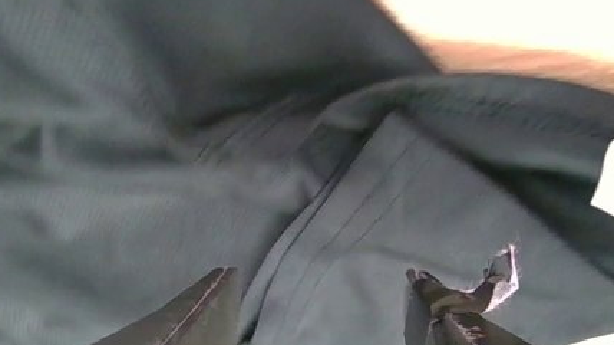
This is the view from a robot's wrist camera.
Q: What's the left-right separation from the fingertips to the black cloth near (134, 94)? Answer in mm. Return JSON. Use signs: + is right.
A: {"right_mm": -51}
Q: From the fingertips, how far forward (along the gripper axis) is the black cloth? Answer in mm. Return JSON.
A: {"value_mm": 42}
